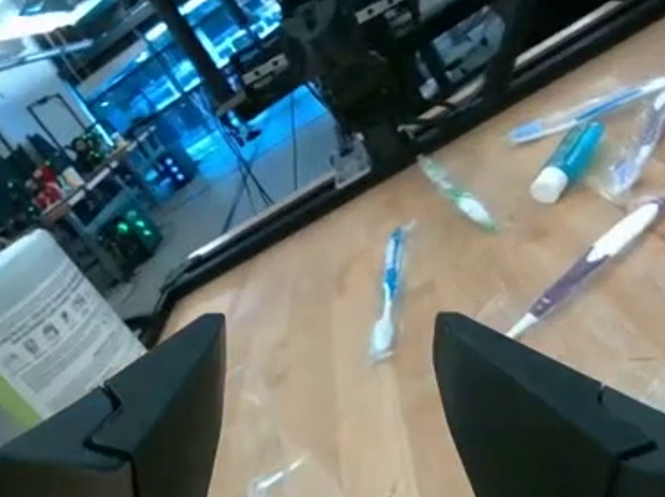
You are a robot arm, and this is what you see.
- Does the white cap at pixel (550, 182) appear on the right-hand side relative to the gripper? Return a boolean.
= true
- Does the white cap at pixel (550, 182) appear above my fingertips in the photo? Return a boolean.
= true
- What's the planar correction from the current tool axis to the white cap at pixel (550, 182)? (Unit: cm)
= right: 21.0, down: 6.7
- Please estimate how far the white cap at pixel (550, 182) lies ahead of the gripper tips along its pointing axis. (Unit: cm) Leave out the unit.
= 35.4
